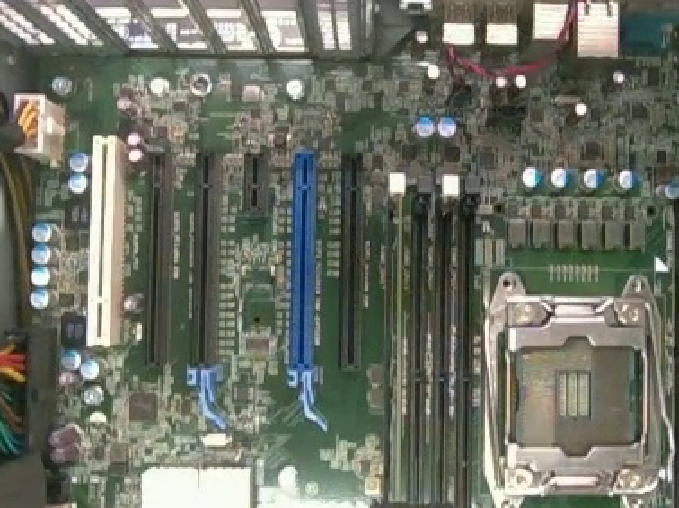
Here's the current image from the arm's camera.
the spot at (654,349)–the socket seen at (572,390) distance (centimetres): 3.9
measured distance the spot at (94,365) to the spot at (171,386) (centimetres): 3.2
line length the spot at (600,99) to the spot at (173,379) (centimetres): 22.0
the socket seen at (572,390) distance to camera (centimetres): 29.5
